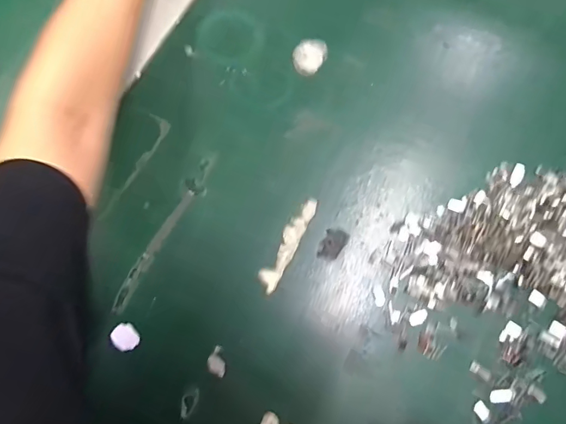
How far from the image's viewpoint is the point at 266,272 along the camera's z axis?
0.346 m

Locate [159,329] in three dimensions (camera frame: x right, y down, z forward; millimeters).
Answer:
(-99, 93, 346)

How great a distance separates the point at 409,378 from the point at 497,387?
6.5cm

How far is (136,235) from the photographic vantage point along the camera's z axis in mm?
357

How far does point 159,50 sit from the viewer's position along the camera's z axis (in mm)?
396

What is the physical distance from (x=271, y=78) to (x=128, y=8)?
0.129m

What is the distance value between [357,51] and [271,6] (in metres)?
0.092

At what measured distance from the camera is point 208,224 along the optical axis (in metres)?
0.364

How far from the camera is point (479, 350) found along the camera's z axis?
331 mm

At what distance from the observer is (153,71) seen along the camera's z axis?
0.390 metres

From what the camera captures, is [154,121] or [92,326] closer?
[92,326]

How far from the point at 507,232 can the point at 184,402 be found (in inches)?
11.12

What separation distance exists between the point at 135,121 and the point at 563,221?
365 millimetres

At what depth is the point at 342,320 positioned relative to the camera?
344 mm

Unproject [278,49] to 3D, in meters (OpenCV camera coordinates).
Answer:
(-0.005, -0.151, 0.394)

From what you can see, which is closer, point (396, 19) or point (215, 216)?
point (215, 216)

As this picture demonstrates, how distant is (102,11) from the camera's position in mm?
312

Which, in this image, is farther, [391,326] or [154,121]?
[154,121]

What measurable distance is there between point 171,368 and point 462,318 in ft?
0.760

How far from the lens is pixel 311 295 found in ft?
1.157

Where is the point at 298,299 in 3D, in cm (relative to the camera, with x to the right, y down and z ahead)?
(1.3, 7.1, 35.4)
